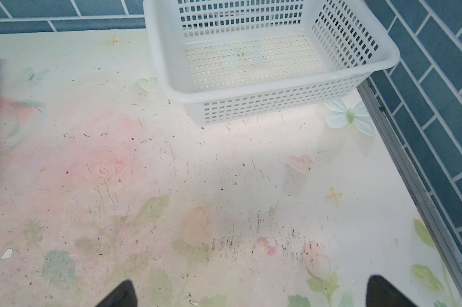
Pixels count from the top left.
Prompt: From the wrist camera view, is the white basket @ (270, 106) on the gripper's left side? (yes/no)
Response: No.

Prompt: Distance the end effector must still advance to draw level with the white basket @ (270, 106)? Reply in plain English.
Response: The forward distance from the fingertips along the gripper's pointing direction to the white basket @ (270, 106) is 31.1 cm.

